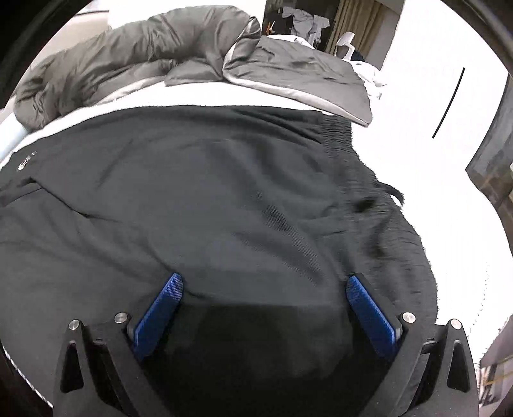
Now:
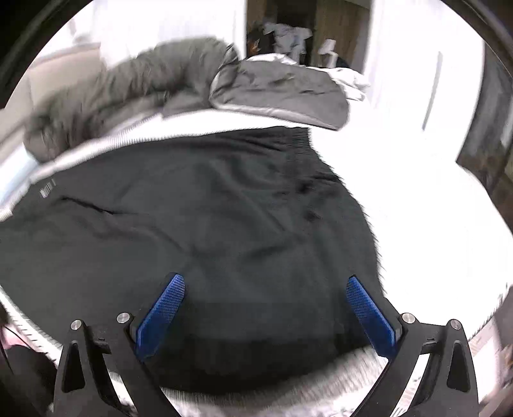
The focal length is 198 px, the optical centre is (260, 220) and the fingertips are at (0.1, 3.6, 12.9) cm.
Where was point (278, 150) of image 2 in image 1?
[314, 140]
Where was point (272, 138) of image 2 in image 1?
[305, 124]
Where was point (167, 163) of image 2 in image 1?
[169, 136]
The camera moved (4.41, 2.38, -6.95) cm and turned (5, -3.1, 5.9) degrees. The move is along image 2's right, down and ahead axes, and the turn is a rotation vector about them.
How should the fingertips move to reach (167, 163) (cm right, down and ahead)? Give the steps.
Same point in image 1: (169, 136)
Lens distortion: too large to triangulate
Estimated depth ≈ 26.7 cm
Right of the camera ≈ -14.2 cm
Down from the camera ≈ -8.7 cm
Offset = (right, down, depth) − fingertips = (-14.2, -8.7, 26.7) − (0.1, 3.6, 12.9) = (-14.3, -12.3, 13.8) cm
If I closed now, would that point be between the fingertips? no
